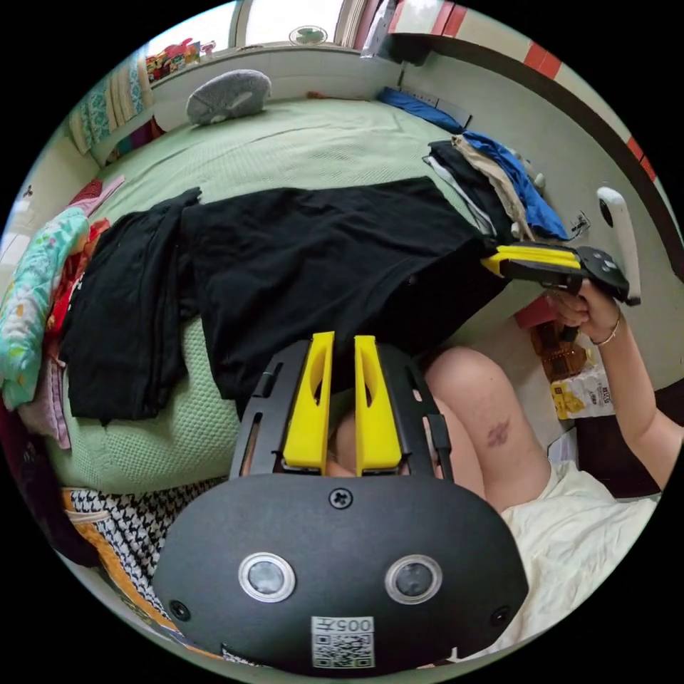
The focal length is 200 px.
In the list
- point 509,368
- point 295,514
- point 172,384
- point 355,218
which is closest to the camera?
point 295,514

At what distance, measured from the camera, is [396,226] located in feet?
1.045

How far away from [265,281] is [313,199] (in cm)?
19.2

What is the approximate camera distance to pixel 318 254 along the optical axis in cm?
27.6

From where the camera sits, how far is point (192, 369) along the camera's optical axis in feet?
0.738

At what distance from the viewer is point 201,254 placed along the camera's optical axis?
21.9 cm

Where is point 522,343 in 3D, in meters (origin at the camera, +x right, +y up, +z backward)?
(1.153, 0.016, -0.982)

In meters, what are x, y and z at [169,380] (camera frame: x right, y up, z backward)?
(-0.230, -0.045, -0.200)

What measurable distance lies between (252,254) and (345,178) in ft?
0.969

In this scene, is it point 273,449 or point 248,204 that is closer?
point 273,449

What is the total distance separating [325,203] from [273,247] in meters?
0.139

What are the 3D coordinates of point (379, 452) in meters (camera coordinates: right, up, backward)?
(0.013, -0.038, -0.065)

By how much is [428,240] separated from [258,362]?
34.5cm

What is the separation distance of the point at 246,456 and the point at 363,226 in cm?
35.4

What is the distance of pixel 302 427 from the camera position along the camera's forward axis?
7.1cm

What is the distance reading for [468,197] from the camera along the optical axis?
36.3 cm

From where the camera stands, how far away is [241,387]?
21.9 cm

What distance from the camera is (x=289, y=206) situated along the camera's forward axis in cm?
28.5

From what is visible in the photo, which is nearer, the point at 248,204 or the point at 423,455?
the point at 423,455

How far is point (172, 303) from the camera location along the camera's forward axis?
21.7 centimetres

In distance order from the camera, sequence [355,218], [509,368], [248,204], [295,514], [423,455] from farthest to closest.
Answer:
1. [509,368]
2. [355,218]
3. [248,204]
4. [423,455]
5. [295,514]

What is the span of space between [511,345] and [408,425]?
1.325 meters

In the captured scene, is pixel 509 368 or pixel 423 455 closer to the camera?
pixel 423 455
